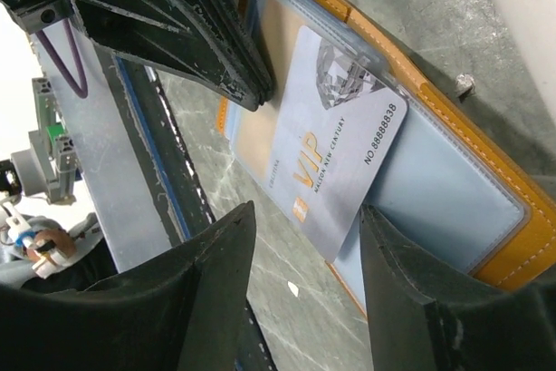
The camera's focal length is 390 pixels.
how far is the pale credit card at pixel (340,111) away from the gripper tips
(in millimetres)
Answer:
40 millimeters
